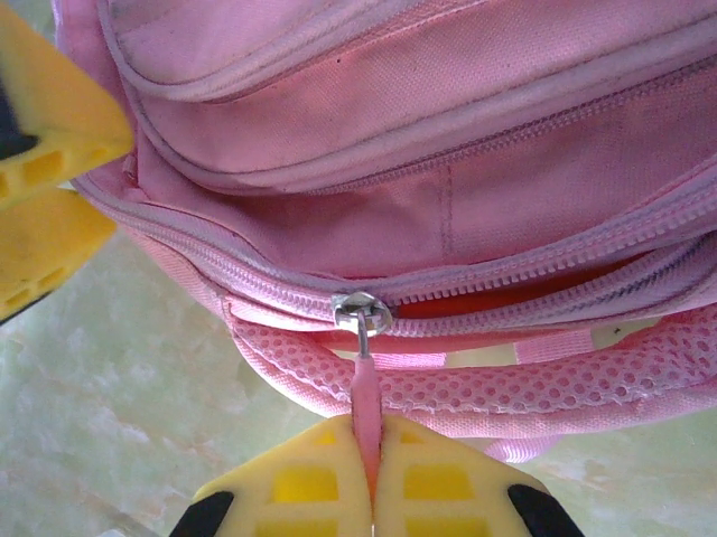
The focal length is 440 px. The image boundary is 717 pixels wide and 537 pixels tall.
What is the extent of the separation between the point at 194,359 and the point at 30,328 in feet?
0.382

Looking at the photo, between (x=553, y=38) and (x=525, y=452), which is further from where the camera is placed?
(x=525, y=452)

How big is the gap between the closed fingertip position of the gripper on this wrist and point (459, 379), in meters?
0.039

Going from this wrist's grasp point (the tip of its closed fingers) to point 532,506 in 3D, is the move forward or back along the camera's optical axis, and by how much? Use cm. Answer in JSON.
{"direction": "back", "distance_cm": 3.5}

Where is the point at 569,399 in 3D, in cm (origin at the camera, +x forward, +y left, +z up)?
(11.3, -5.4, -3.4)

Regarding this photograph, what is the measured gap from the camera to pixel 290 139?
0.133m

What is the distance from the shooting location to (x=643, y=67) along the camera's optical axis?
4.20 inches

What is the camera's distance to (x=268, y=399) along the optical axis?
0.633 ft

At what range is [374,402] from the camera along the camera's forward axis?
86mm

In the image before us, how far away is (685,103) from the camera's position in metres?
0.113

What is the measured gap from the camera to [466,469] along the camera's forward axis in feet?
0.226

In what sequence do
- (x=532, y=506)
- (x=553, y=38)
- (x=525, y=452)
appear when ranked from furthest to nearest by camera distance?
(x=525, y=452) → (x=553, y=38) → (x=532, y=506)

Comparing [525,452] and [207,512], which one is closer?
[207,512]

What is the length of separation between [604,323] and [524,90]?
0.213 ft

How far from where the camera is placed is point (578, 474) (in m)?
0.152

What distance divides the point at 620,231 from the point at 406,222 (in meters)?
0.057

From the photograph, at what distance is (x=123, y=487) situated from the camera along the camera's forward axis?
0.712 feet

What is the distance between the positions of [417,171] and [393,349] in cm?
5.4

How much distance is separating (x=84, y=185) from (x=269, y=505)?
0.358ft

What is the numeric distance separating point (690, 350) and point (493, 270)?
5.6 cm

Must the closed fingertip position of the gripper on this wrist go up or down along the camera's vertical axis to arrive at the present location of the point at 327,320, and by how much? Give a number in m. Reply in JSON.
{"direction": "up", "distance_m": 0.023}

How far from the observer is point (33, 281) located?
13.9cm

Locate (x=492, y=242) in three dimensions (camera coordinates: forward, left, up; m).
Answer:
(0.124, -0.037, 0.008)

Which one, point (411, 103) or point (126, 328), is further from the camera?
point (126, 328)

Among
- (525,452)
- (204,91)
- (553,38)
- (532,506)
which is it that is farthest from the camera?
(525,452)

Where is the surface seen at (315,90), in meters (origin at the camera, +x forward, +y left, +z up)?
(0.128, 0.014, 0.053)

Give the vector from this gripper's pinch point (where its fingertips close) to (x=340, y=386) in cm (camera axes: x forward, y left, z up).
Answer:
(3.0, 0.8, 0.3)
